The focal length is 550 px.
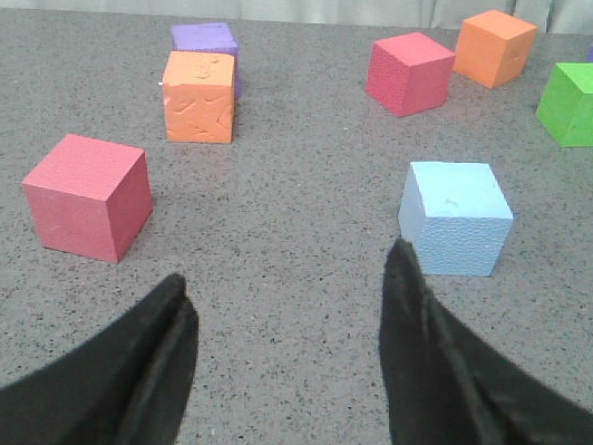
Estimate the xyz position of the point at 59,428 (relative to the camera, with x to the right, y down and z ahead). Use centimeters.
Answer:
(-2.7, 2.4, 6.5)

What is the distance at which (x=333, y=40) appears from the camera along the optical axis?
0.69 m

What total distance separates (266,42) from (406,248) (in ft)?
1.99

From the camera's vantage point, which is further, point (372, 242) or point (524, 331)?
point (372, 242)

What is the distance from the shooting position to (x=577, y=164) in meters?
0.52

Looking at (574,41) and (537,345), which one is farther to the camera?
(574,41)

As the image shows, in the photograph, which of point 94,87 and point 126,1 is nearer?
point 94,87

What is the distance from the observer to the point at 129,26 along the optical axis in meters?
0.68

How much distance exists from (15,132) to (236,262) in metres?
0.26

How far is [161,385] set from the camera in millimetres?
95

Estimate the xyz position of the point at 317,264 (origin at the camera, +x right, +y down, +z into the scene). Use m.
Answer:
(0.015, 0.031, 0.404)

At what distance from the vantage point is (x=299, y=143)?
51.7 centimetres

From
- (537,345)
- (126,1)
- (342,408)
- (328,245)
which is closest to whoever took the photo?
(342,408)

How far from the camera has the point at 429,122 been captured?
55.7 cm

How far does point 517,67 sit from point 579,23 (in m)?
0.20

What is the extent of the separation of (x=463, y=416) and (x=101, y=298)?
1.086 ft

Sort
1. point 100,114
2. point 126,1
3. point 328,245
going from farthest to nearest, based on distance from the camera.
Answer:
point 126,1, point 100,114, point 328,245

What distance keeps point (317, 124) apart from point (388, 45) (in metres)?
0.11

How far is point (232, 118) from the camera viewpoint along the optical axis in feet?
1.63

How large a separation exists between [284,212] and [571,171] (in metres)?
0.28

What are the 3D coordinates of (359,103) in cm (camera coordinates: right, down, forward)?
(6.7, -12.7, 57.7)

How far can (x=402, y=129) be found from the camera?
54.3cm

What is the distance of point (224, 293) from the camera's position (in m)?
0.38
